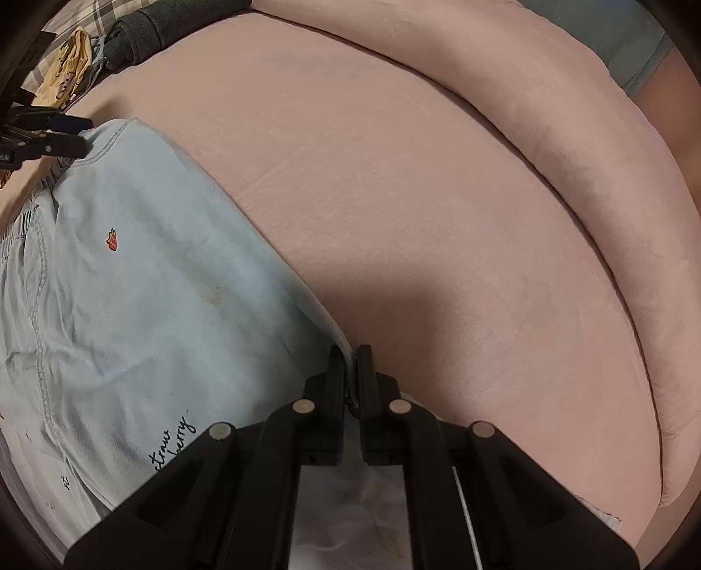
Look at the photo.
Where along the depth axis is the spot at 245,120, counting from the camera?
5.8 in.
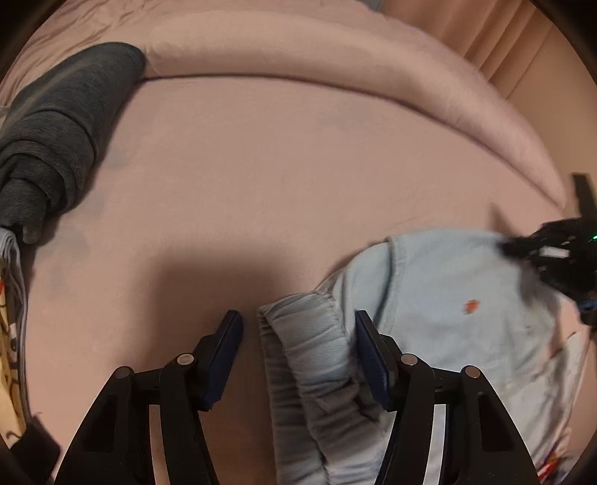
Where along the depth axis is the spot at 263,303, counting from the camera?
5.2 in.
